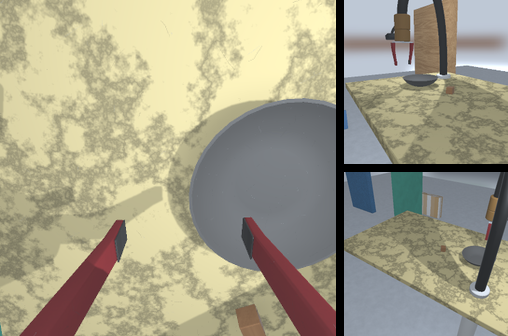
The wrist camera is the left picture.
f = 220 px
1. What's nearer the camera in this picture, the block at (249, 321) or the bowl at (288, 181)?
bowl
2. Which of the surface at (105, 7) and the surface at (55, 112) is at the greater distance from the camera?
surface at (55, 112)
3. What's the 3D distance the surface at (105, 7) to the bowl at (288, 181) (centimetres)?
25.0
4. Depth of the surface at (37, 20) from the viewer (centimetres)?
21.2
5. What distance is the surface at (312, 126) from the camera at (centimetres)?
20.4
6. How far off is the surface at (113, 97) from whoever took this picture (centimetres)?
22.9
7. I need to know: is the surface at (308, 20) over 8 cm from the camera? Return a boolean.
true
